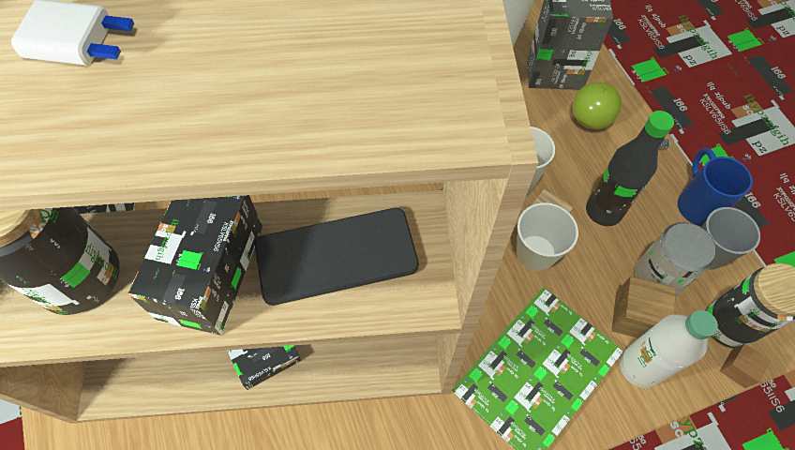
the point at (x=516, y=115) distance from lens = 32.6 cm.
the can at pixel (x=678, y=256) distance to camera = 79.4 cm.
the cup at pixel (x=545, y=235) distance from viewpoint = 91.8 cm.
